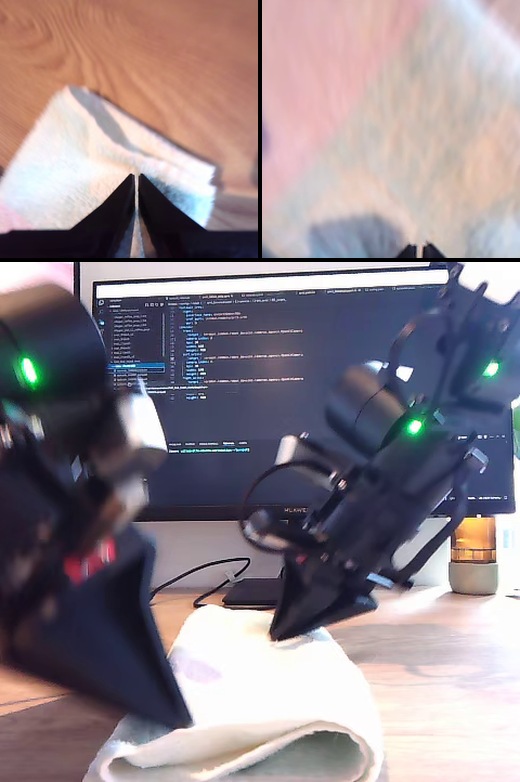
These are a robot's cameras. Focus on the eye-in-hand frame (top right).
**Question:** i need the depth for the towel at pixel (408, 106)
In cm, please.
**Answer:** 16.9 cm

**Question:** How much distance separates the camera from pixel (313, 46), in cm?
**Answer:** 16.5 cm

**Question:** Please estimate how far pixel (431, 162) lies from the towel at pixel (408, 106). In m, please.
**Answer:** 0.021 m

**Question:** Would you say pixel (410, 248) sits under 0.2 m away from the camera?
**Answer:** yep

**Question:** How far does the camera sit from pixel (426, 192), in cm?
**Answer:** 16.0 cm

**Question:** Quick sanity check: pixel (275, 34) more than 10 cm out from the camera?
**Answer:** yep

